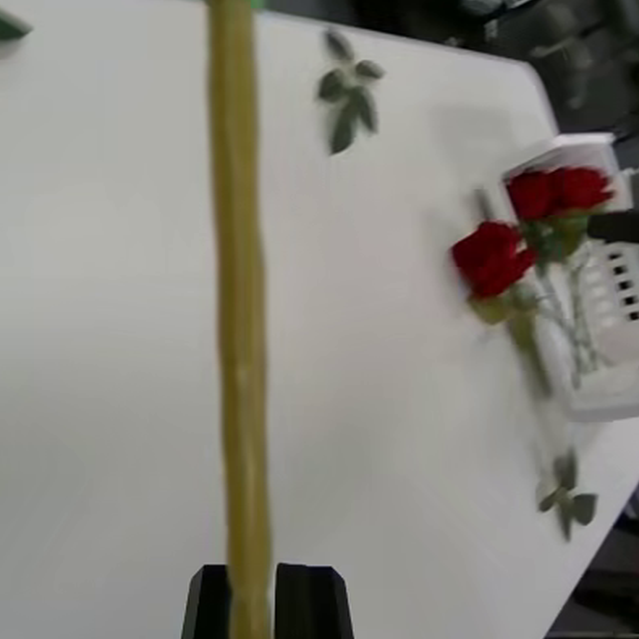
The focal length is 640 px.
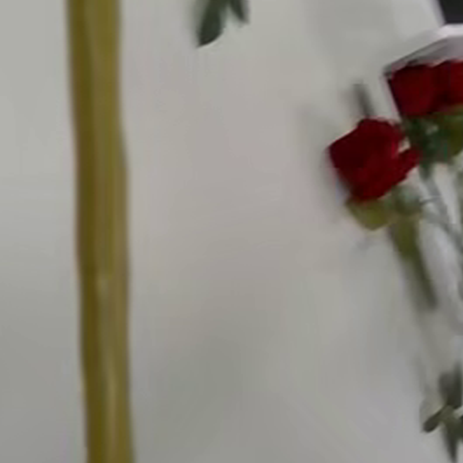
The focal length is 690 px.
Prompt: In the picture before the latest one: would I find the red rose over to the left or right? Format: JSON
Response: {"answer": "right"}

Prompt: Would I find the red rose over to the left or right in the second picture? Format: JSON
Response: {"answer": "right"}

